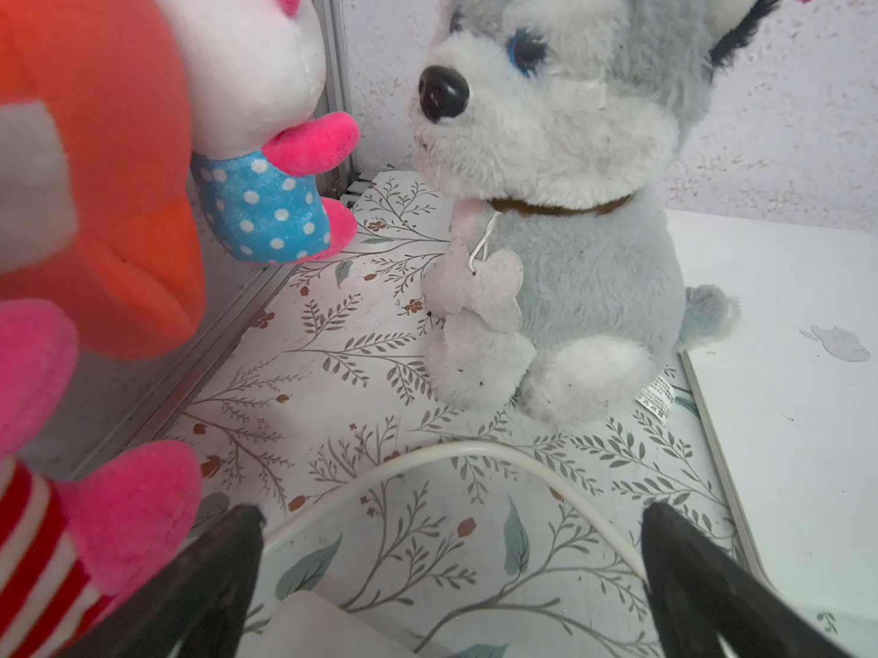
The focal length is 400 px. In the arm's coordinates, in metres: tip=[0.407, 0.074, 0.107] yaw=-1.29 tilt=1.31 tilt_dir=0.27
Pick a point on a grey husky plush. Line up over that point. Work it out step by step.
Grey husky plush: at (567, 191)
Going straight down, the gripper lands at: (459, 625)
Offset right in the image ≈ 0.038 m
Offset up in the image ≈ 0.100 m
Image right, in the arm's axes = (cos(yaw), sin(yaw)) = (cos(-1.29), sin(-1.29)) = (0.277, -0.961)
Image up, in the arm's axes = (-sin(yaw), cos(yaw)) = (0.961, 0.277)
Move = offset right × image right + offset up × image up = 0.038 × (0.277, -0.961) + 0.100 × (0.961, 0.277) = (0.107, -0.009) m
Target = tip + move = (0.407, 0.074) + (0.107, -0.009) = (0.514, 0.065) m
Distance to move = √(0.107² + (-0.009)²) = 0.107 m
Lined up before the move (within 0.02 m)? 0.107 ≥ 0.02, so no
